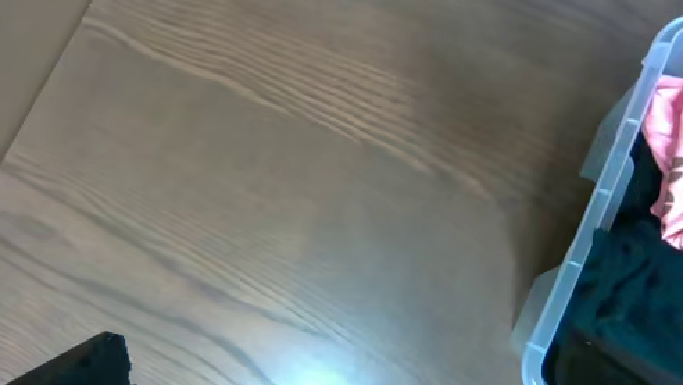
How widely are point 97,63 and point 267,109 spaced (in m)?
0.218

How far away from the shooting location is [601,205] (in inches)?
11.64

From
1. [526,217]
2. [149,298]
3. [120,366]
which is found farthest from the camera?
[149,298]

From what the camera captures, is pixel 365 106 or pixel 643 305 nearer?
pixel 643 305

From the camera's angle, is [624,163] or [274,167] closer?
[624,163]

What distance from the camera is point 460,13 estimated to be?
46.8 cm

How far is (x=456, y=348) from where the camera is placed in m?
0.408

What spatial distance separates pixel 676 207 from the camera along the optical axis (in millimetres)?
287

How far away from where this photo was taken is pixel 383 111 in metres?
0.458

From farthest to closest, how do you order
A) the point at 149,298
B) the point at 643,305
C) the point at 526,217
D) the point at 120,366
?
the point at 149,298, the point at 526,217, the point at 643,305, the point at 120,366

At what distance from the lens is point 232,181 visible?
1.530 ft

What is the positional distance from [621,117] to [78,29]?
1.875 ft

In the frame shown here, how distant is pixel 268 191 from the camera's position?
459 mm

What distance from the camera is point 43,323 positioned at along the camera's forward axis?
46.6cm

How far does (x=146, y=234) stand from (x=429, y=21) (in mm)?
370

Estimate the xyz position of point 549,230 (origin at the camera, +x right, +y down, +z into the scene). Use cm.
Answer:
(19.0, 3.4, 41.6)

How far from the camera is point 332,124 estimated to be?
0.463 metres

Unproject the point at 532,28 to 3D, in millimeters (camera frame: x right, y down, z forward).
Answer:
(191, -164, 454)

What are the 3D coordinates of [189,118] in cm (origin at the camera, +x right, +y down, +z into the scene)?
(-16.6, -8.0, 48.6)

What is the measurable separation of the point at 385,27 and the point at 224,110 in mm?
192

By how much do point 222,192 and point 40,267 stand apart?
0.219 meters

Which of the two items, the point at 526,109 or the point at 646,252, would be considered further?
the point at 526,109

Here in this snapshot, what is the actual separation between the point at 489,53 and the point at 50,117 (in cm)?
49.1
